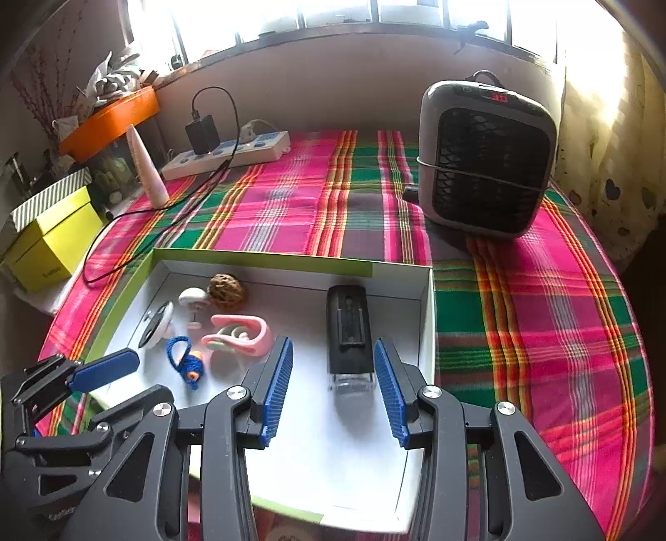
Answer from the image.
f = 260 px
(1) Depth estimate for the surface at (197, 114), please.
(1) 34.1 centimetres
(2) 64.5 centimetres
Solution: (1)
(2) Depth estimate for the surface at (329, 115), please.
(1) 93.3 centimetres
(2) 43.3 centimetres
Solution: (2)
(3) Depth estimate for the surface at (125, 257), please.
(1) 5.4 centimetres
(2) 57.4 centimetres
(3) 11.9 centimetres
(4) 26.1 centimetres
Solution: (4)
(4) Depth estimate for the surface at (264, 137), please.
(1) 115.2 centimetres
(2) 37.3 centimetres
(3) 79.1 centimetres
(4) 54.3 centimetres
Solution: (2)
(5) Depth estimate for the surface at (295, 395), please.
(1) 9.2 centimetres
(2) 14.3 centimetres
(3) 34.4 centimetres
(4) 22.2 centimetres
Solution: (2)
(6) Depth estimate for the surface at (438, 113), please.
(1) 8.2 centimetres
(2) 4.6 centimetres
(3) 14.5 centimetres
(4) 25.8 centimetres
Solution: (3)
